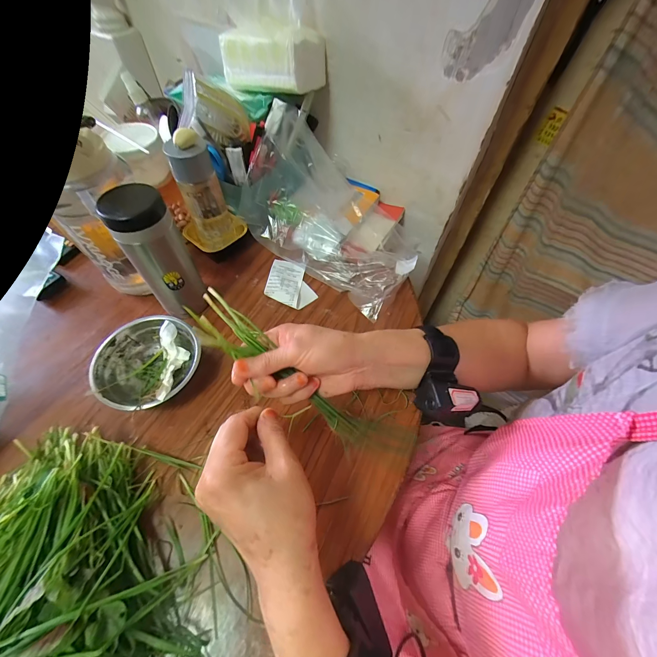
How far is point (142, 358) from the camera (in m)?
0.367
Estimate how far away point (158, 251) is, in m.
0.362
